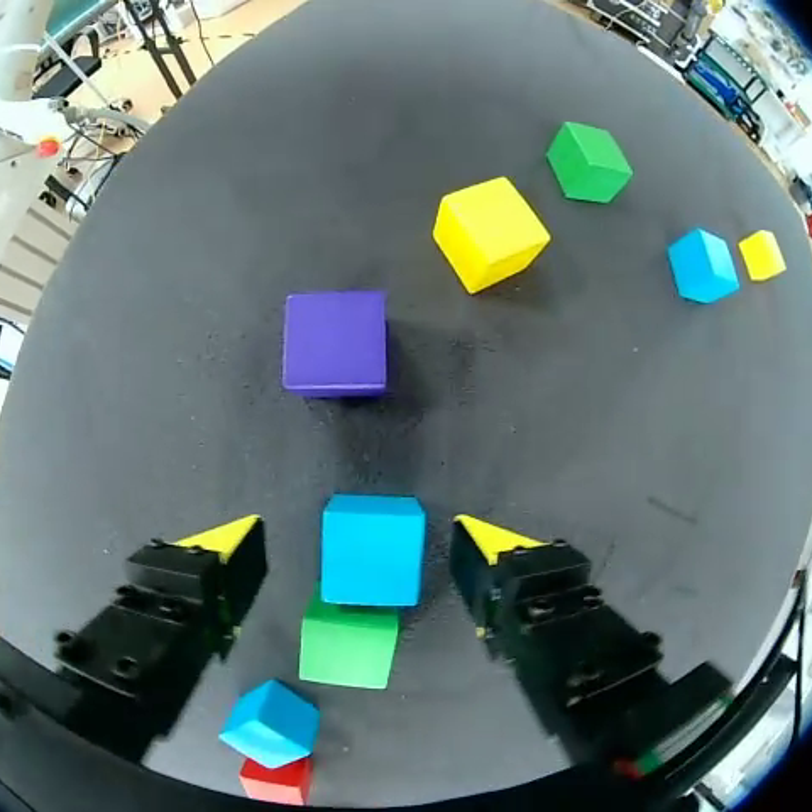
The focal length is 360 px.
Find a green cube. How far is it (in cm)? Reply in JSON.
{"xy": [351, 647], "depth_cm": 9.1}
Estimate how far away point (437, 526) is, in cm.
12.4
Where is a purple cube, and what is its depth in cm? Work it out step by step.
Location: (335, 342)
Edges: (283, 345), (386, 345)
Span in pixels = 386 − 283 = 103 px
True span ≈ 3.0 cm
Distance from the camera = focal length × true span / span in pixels = 360 × 3.0 / 103 = 10.5 cm
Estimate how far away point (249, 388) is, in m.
0.131
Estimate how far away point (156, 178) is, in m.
0.144
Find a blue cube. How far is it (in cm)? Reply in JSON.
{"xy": [373, 552], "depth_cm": 9.4}
